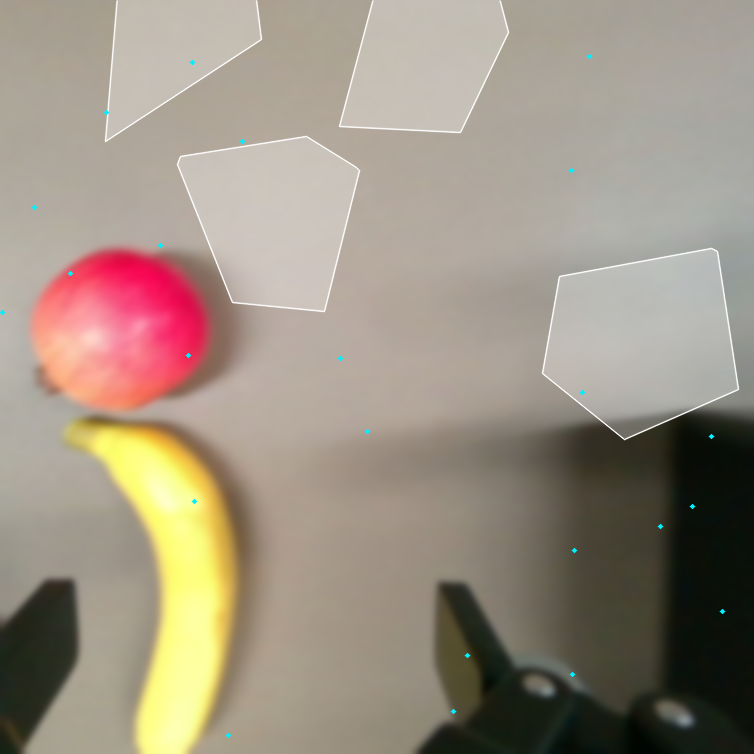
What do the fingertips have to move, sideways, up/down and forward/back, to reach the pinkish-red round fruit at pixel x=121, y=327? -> Left: 2.5 inches; up: 3.1 inches; forward: 4.1 inches
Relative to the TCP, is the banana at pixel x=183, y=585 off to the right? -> No
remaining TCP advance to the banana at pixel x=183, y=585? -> About 5.4 inches
